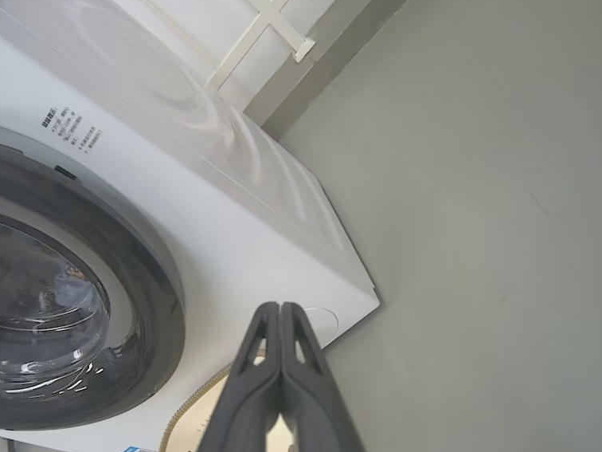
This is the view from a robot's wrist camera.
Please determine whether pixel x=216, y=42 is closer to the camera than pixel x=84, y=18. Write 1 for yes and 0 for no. 0
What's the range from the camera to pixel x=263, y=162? It's 58.9 cm away.
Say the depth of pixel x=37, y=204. Depth: 31.6 cm.
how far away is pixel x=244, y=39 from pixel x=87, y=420 It's about 92.5 cm.
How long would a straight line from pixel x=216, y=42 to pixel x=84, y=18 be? 65.0 cm
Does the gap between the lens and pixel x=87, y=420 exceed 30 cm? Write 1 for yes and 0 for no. 1
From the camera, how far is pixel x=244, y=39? It's about 102.0 cm away.
